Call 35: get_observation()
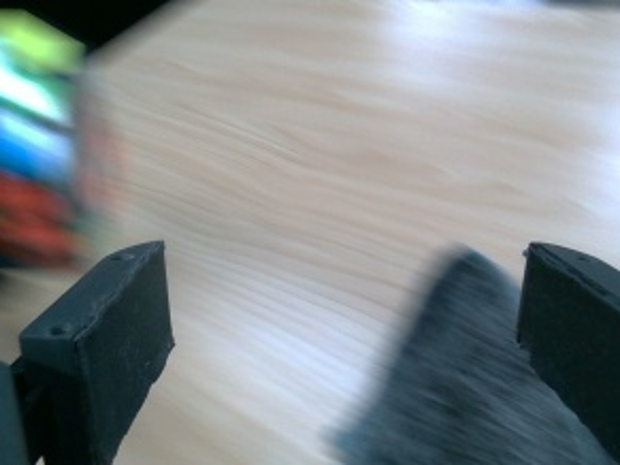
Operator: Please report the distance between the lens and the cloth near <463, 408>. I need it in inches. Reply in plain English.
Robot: The cloth near <463, 408> appears at a camera distance of 7.1 inches.
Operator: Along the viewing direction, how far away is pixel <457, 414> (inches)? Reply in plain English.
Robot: In camera coordinates, pixel <457, 414> has a depth of 7.1 inches.
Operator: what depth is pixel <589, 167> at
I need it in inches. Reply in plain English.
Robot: Pixel <589, 167> sits 11.4 inches from the camera.
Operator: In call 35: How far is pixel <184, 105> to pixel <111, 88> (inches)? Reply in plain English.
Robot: The Euclidean distance from pixel <184, 105> to pixel <111, 88> measures 4.2 inches.
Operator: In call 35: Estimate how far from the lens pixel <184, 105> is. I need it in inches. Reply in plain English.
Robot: Pixel <184, 105> lies at roughly 16.7 inches from the camera.
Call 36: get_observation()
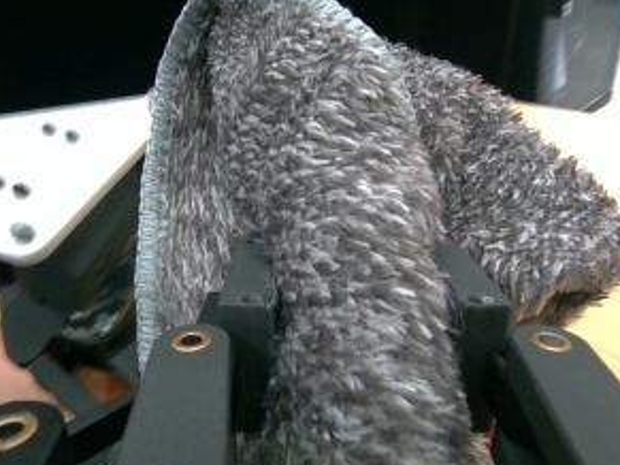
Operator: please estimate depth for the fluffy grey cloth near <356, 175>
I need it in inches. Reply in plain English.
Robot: The z-distance from the camera to the fluffy grey cloth near <356, 175> is 3.4 inches.
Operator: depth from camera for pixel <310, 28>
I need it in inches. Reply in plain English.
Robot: In camera coordinates, pixel <310, 28> has a depth of 4.0 inches.
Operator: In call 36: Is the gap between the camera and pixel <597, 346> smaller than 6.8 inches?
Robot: No.
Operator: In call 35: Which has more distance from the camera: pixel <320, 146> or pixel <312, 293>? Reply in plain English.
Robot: Measured from the camera, the farther of pixel <312, 293> and pixel <320, 146> is pixel <320, 146>.
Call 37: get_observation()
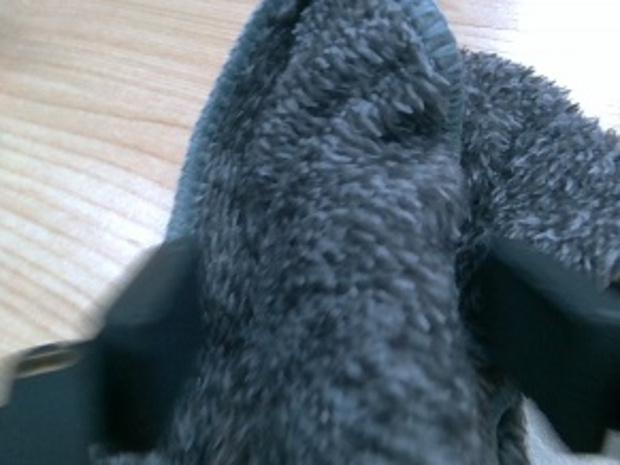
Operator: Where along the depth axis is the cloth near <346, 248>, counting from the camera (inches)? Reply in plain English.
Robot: The distance from the camera to the cloth near <346, 248> is 3.2 inches.
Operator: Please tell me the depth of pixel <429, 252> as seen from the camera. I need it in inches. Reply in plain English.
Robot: Seen from the camera, pixel <429, 252> lies at a depth of 3.2 inches.
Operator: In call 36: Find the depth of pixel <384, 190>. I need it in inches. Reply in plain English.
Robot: Relative to the camera, pixel <384, 190> sits at a depth of 3.3 inches.
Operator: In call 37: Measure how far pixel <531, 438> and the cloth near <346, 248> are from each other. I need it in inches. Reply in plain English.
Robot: The vector from pixel <531, 438> to the cloth near <346, 248> has a length of 2.1 inches.
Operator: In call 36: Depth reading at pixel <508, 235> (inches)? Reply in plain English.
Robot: Pixel <508, 235> has a depth from the camera of 4.4 inches.
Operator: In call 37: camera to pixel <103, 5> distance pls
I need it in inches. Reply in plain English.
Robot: The distance from the camera to pixel <103, 5> is 8.1 inches.
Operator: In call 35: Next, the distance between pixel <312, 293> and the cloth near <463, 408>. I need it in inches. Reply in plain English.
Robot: Taking depth into account, pixel <312, 293> and the cloth near <463, 408> are 4.2 inches apart.
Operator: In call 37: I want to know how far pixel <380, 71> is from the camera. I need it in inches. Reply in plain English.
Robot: The distance between the camera and pixel <380, 71> comes out to 3.9 inches.
